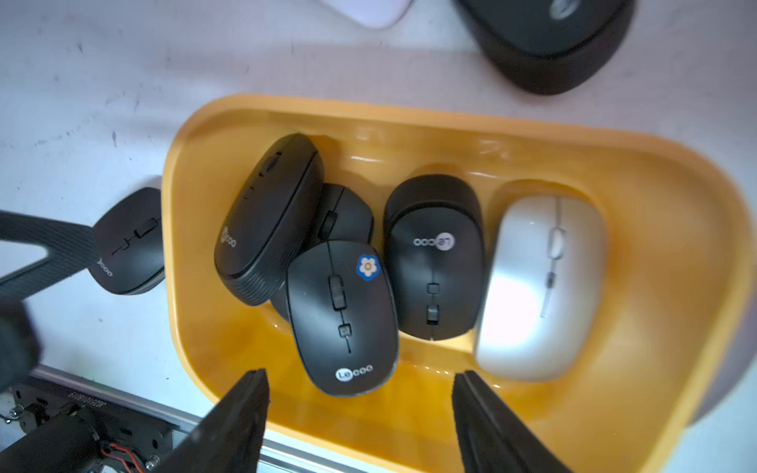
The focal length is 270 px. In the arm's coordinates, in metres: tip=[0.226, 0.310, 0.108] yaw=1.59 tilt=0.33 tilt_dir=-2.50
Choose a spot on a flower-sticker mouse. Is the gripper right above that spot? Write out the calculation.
Flower-sticker mouse: pixel (342, 315)
Where the gripper would land: (388, 316)
Offset right in the image ≈ -0.024 m
Offset up in the image ≈ 0.000 m
Image right, in the arm's axes = (cos(yaw), sin(yaw)) = (cos(1.59), sin(1.59)) = (-0.019, 1.000)
Image up, in the arm's axes = (-sin(yaw), cos(yaw)) = (-1.000, -0.019)
Move = offset right × image right + offset up × image up = -0.024 × (-0.019, 1.000) + 0.000 × (-1.000, -0.019) = (0.000, -0.024) m
New position = tip + move = (0.226, 0.310) + (0.000, -0.024) = (0.226, 0.286) m
Length of the move = √(0.000² + (-0.024)²) = 0.024 m
Lined up (within 0.02 m)? 0.024 ≥ 0.02, so no
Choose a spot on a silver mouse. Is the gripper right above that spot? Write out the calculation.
Silver mouse: pixel (540, 287)
Where the gripper would land: (388, 316)
Offset right in the image ≈ 0.082 m
Offset up in the image ≈ 0.014 m
Image right, in the arm's axes = (cos(yaw), sin(yaw)) = (cos(1.59), sin(1.59)) = (-0.019, 1.000)
Image up, in the arm's axes = (-sin(yaw), cos(yaw)) = (-1.000, -0.019)
Move = offset right × image right + offset up × image up = 0.082 × (-0.019, 1.000) + 0.014 × (-1.000, -0.019) = (-0.016, 0.082) m
New position = tip + move = (0.226, 0.310) + (-0.016, 0.082) = (0.210, 0.392) m
Length of the move = √((-0.016)² + 0.082²) = 0.084 m
Lined up (within 0.02 m)? 0.084 ≥ 0.02, so no
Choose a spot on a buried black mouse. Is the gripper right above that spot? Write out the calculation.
Buried black mouse: pixel (344, 213)
Where the gripper would land: (388, 316)
Offset right in the image ≈ -0.030 m
Offset up in the image ≈ 0.049 m
Image right, in the arm's axes = (cos(yaw), sin(yaw)) = (cos(1.59), sin(1.59)) = (-0.019, 1.000)
Image up, in the arm's axes = (-sin(yaw), cos(yaw)) = (-1.000, -0.019)
Move = offset right × image right + offset up × image up = -0.030 × (-0.019, 1.000) + 0.049 × (-1.000, -0.019) = (-0.048, -0.031) m
New position = tip + move = (0.226, 0.310) + (-0.048, -0.031) = (0.178, 0.279) m
Length of the move = √((-0.048)² + (-0.031)²) = 0.057 m
Lined up (within 0.02 m)? 0.057 ≥ 0.02, so no
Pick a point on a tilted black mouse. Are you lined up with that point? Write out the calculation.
Tilted black mouse: pixel (270, 217)
Where the gripper would land: (388, 316)
Offset right in the image ≈ -0.062 m
Offset up in the image ≈ 0.049 m
Image right, in the arm's axes = (cos(yaw), sin(yaw)) = (cos(1.59), sin(1.59)) = (-0.019, 1.000)
Image up, in the arm's axes = (-sin(yaw), cos(yaw)) = (-1.000, -0.019)
Move = offset right × image right + offset up × image up = -0.062 × (-0.019, 1.000) + 0.049 × (-1.000, -0.019) = (-0.048, -0.063) m
New position = tip + move = (0.226, 0.310) + (-0.048, -0.063) = (0.178, 0.247) m
Length of the move = √((-0.048)² + (-0.063)²) = 0.079 m
Lined up (within 0.02 m)? 0.079 ≥ 0.02, so no
